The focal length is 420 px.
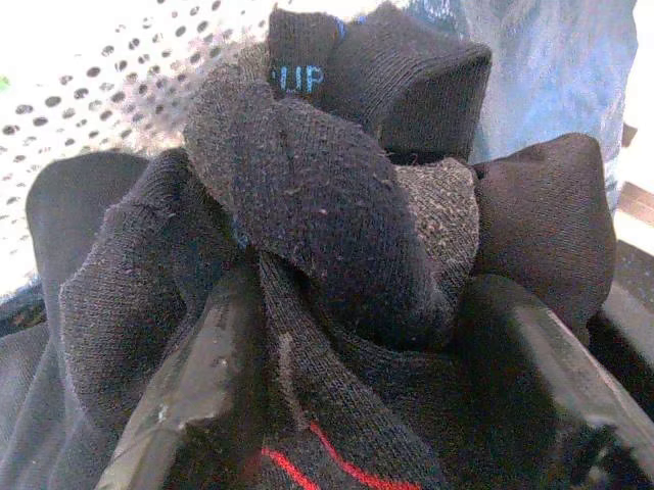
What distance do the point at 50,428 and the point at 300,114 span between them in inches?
4.39

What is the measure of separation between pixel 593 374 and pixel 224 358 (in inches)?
2.17

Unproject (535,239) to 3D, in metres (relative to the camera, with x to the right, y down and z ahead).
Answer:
(0.045, -0.001, 0.091)

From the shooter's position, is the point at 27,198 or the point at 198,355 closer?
the point at 198,355

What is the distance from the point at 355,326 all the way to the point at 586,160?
6.8 cm

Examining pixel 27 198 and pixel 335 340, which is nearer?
pixel 335 340

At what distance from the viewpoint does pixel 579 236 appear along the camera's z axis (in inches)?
3.63

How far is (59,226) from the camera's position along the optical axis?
124 millimetres

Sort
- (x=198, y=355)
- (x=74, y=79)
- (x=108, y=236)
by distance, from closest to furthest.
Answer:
(x=198, y=355)
(x=108, y=236)
(x=74, y=79)

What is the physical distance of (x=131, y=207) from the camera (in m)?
0.09

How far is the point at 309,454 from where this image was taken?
0.237 feet

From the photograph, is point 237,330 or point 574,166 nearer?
point 237,330

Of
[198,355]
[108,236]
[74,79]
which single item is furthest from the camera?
[74,79]

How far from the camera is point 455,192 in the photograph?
0.300ft

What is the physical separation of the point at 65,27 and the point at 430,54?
0.10 meters

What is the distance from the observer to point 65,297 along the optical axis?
85mm

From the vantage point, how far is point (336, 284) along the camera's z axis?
7.1cm

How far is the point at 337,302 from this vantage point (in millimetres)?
74

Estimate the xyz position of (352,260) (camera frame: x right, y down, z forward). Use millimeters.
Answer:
(4, 3, 68)

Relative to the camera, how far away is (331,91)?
9.4 centimetres

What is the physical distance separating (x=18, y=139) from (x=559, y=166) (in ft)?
0.50

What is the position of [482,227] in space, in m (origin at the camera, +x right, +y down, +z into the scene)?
(0.034, -0.004, 0.093)

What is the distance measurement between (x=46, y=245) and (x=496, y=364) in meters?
0.12
